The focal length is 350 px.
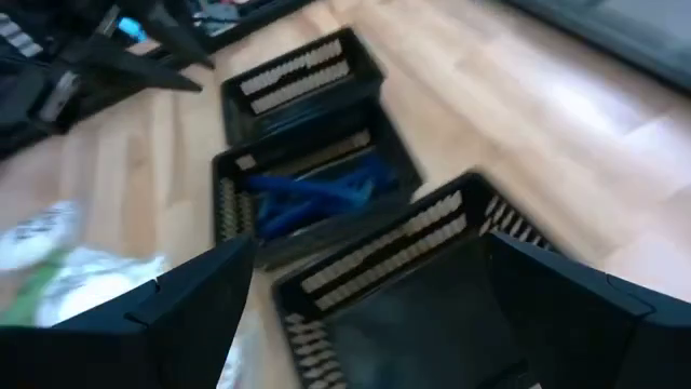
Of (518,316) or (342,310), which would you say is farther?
(342,310)

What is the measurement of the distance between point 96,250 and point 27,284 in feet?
0.20

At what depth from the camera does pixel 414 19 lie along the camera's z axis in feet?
1.44

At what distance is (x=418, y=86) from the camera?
364mm

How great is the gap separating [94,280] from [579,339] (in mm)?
333

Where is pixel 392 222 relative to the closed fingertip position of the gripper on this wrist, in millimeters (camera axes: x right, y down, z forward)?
(19, 0, 109)

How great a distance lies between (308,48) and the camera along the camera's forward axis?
374 millimetres

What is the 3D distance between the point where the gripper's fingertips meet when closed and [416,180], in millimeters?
135

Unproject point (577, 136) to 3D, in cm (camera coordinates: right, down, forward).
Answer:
(18.4, -4.4, 27.6)

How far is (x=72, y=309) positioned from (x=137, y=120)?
31.2 centimetres

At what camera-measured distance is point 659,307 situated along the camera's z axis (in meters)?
0.06

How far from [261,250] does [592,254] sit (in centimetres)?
21.8

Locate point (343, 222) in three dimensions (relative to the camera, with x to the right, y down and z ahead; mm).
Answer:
(0, 21, 244)

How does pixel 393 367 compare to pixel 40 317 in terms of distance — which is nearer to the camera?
pixel 393 367

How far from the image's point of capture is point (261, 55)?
502mm

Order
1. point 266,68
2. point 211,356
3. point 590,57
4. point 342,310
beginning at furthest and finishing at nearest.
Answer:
1. point 266,68
2. point 590,57
3. point 342,310
4. point 211,356

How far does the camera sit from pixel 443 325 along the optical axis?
0.22 metres

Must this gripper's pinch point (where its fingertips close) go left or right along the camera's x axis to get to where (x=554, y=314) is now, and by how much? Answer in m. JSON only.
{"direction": "right", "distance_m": 0.036}

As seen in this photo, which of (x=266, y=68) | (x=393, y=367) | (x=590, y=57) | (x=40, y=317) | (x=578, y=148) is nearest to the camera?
(x=393, y=367)

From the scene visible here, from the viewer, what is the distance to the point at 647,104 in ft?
0.90

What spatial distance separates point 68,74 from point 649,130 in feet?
1.40

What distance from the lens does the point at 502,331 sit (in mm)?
210

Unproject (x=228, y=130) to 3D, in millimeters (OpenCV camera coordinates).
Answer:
(-108, -58, 328)

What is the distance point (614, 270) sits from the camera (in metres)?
0.21

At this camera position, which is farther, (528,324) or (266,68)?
(266,68)

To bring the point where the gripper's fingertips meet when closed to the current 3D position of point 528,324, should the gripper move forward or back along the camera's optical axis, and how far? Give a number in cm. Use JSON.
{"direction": "back", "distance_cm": 2.3}

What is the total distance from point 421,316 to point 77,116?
0.30 meters
